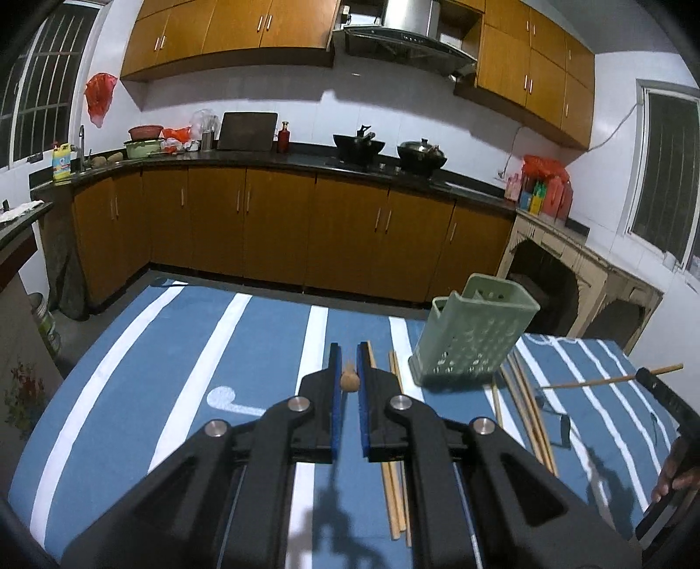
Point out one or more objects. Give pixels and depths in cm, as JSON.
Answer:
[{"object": "green holder", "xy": [473, 337], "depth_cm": 29.2}, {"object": "table", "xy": [131, 372], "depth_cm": 24.2}]

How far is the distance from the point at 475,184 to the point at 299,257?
144.3 centimetres

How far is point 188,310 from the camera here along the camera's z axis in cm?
37.1

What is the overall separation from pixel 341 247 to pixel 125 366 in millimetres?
1310

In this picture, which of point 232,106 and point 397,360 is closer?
point 397,360

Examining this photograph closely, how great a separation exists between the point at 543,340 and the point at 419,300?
121.1 cm

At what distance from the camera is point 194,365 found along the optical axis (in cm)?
28.8

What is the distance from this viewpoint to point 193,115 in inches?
58.17

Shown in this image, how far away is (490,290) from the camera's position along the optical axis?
0.33 metres

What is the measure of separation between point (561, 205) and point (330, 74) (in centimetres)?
196.0

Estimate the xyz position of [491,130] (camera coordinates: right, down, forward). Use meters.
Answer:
(1.096, -1.196, 1.605)

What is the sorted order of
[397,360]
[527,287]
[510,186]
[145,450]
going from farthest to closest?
[510,186]
[527,287]
[397,360]
[145,450]

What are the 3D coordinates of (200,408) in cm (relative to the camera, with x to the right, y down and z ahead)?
(-16.4, 13.5, 24.0)

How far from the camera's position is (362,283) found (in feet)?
5.31

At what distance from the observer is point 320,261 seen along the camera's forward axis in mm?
1537

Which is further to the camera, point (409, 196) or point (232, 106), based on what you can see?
point (232, 106)

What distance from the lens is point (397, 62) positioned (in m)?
1.38

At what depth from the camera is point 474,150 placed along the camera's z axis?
1.70 m
